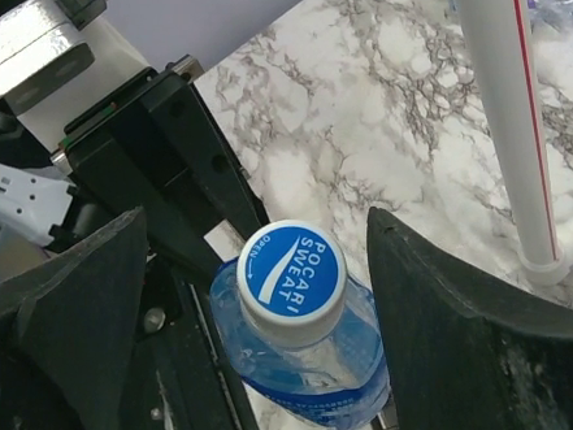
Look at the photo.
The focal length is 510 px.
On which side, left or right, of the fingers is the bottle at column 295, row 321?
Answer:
Right
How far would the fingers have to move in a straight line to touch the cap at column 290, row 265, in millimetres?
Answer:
Approx. 21 millimetres
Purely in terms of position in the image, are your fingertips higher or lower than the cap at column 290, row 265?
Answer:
Higher
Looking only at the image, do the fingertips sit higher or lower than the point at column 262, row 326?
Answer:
Higher
